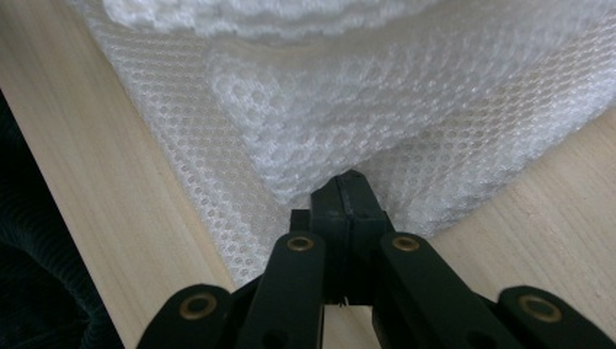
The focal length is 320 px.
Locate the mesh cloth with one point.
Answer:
[349,102]

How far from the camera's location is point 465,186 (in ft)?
0.303

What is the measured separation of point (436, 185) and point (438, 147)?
12mm

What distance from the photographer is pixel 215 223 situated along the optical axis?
0.115 meters

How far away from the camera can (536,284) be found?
0.101 meters

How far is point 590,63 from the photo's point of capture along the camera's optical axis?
9.1 cm

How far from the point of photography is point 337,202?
7.4 cm

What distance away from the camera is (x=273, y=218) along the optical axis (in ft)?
0.343

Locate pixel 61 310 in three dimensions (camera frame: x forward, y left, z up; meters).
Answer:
(0.147, 0.115, -0.064)

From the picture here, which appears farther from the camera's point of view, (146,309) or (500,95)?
(146,309)

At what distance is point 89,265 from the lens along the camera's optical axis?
0.125m

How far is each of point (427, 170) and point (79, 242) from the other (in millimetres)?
135

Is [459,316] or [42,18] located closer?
[459,316]

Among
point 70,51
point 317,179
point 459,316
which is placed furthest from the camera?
point 70,51

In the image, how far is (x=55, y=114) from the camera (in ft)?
0.443

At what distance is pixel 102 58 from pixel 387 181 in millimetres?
130

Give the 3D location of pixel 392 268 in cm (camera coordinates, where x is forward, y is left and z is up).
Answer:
(5.4, -1.5, -1.6)
